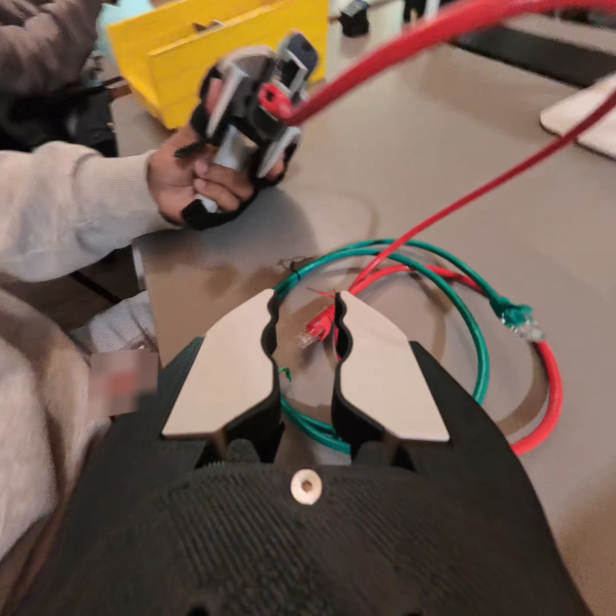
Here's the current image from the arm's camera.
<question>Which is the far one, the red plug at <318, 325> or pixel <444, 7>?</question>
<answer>Pixel <444, 7> is the more distant one.</answer>
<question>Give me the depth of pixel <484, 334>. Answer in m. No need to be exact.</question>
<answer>Pixel <484, 334> sits about 0.19 m away.</answer>
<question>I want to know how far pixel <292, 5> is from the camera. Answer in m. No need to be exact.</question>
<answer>The depth is 0.35 m.</answer>
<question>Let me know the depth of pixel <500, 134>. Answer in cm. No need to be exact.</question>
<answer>31 cm.</answer>
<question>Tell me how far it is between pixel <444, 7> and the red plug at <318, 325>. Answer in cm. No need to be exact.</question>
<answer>About 67 cm apart.</answer>
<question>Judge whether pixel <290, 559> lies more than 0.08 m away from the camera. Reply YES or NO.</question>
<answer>NO</answer>
